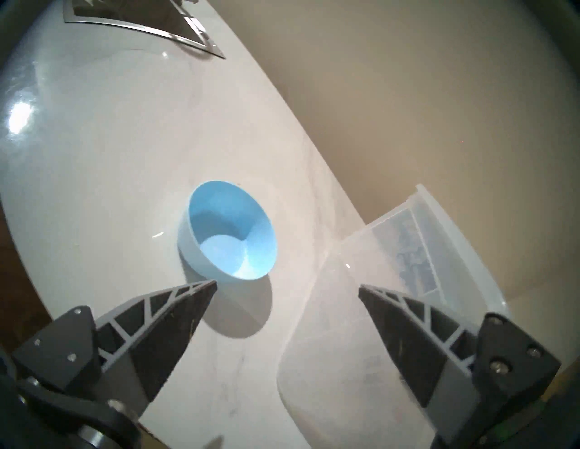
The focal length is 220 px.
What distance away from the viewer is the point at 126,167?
21.4cm

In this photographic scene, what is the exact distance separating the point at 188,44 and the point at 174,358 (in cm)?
61.6

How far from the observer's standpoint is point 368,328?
0.201 m

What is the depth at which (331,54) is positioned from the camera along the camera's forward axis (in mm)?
856

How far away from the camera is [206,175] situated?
1.000ft

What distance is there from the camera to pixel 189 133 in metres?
0.318

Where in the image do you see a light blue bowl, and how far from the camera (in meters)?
(228,241), 0.277 meters

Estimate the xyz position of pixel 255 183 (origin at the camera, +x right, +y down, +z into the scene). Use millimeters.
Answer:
(-59, -72, 395)

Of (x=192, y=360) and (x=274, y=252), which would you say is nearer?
(x=192, y=360)

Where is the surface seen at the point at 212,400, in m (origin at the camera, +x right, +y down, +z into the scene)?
(-0.068, 0.158, 0.173)

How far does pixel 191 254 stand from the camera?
7.97 inches

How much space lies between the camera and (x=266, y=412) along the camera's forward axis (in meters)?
0.205

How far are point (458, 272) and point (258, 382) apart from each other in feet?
0.728

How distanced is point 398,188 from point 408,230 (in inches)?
31.56

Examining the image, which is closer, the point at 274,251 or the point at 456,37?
the point at 274,251

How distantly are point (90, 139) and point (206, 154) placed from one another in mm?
160

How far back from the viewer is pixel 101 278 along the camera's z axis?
153 mm

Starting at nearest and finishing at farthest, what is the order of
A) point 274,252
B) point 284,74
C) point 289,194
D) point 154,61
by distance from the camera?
point 274,252 → point 154,61 → point 289,194 → point 284,74
